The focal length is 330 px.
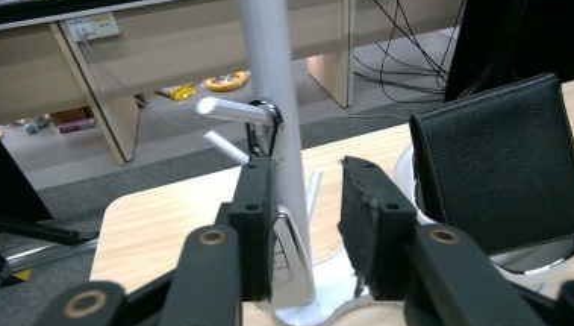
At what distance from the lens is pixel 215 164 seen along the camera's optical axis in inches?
63.74

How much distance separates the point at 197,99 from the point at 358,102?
41.59 inches

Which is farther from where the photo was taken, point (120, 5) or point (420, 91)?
point (420, 91)

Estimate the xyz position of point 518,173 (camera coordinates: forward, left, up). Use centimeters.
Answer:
(22.7, -15.9, -0.7)

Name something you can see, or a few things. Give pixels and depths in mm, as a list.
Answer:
- white stand [267,53]: 140 mm

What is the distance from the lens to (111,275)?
1.047 ft

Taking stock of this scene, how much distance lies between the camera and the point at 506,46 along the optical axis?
1.298 meters

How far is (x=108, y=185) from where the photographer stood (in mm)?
1545

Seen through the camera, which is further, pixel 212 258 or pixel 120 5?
pixel 120 5

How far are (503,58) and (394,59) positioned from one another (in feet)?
2.942

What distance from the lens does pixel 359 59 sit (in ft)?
7.174

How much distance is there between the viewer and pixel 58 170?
1.674 meters

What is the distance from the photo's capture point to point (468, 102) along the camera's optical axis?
227mm

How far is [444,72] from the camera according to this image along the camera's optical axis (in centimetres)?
204.4

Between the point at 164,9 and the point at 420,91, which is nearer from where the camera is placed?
the point at 164,9

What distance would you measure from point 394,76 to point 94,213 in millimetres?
1866

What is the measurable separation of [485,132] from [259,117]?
16.8 cm

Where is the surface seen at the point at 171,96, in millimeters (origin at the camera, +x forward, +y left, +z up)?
(2234, 790, 457)
